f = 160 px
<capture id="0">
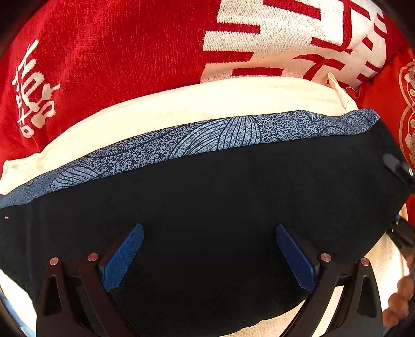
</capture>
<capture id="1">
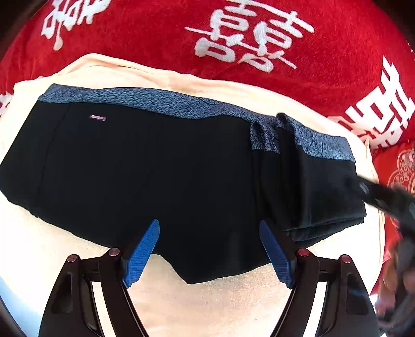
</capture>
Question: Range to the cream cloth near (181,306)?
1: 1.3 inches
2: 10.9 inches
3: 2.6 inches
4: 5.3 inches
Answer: 4: 5.3 inches

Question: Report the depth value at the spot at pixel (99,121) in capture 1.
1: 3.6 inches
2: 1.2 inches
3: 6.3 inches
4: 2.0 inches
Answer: 3: 6.3 inches

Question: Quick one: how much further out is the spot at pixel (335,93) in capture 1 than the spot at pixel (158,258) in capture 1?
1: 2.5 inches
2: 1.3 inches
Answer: 1: 2.5 inches

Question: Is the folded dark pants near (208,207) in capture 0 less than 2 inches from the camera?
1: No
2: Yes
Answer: 1: No

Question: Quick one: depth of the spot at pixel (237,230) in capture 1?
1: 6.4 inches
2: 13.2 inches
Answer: 1: 6.4 inches

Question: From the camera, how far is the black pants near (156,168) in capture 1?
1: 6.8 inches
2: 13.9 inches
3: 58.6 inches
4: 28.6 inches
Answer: 1: 6.8 inches

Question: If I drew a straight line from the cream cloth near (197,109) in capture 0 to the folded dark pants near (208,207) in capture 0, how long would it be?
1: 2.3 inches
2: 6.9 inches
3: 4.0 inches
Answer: 3: 4.0 inches

